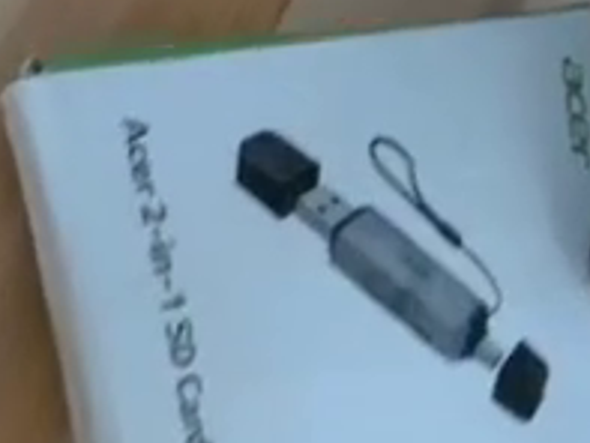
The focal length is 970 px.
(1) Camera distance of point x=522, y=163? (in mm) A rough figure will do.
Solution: 188
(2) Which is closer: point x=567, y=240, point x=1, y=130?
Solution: point x=1, y=130
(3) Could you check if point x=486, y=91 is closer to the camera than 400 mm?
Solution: yes
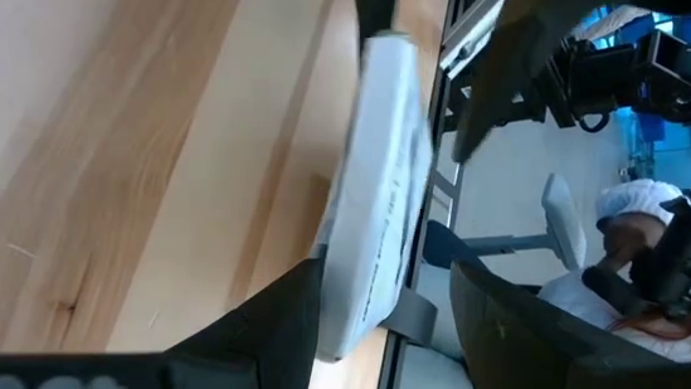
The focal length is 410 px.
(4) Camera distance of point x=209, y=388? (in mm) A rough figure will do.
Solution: 41
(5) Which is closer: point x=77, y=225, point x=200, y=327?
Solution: point x=77, y=225
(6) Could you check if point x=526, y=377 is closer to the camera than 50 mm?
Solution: no
